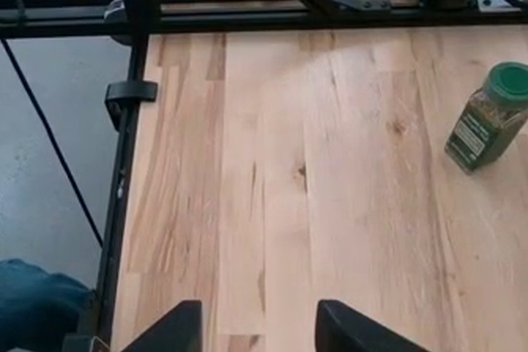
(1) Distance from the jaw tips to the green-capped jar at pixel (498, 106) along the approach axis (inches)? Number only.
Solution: 14.1
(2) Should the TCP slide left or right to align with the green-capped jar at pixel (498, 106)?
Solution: right
